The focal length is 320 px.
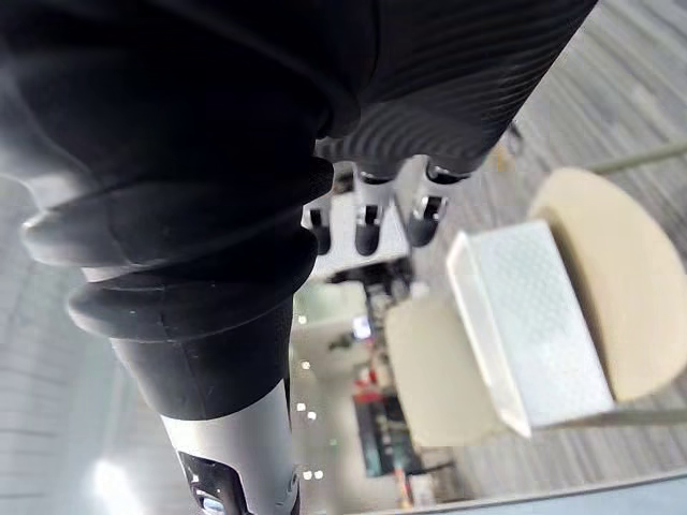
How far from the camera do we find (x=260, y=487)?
9.2 cm

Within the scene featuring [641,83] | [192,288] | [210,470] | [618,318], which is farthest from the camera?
[641,83]

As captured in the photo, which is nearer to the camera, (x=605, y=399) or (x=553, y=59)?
(x=553, y=59)

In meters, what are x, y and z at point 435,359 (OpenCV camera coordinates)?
(0.274, 0.241, 0.885)

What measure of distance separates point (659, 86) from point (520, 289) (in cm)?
64.7

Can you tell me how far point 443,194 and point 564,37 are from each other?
77 millimetres

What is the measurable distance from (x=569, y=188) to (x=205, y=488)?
64.7cm

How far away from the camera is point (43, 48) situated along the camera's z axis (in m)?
0.04

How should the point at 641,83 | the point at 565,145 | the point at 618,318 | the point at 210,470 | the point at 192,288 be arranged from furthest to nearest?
1. the point at 565,145
2. the point at 641,83
3. the point at 618,318
4. the point at 210,470
5. the point at 192,288

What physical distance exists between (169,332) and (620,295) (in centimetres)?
61.8

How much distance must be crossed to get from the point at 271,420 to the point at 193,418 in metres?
0.02

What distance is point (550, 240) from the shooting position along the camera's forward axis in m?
0.60

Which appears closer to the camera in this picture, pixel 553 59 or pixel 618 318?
pixel 553 59

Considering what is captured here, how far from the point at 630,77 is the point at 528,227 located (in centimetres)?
59.0

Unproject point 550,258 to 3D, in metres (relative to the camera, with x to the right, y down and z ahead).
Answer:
(0.395, -0.025, 0.597)

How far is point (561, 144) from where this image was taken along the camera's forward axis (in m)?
1.13

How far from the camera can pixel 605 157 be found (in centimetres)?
95.5

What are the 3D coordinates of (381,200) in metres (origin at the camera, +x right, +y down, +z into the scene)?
(0.021, -0.032, 0.144)

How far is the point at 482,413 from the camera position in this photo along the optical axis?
782mm

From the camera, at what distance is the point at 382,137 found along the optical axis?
0.08m

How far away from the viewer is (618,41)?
0.82 m

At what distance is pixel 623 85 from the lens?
839mm

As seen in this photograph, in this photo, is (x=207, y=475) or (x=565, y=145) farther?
(x=565, y=145)
